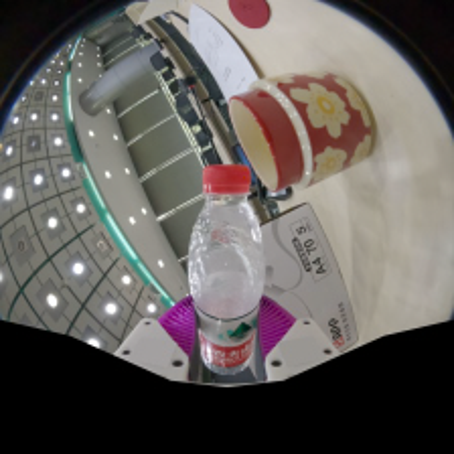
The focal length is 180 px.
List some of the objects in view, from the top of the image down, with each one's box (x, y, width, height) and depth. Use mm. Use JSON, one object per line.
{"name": "red floral cup", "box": [229, 73, 146, 118], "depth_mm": 76}
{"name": "white paper package", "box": [261, 205, 98, 148], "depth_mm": 261}

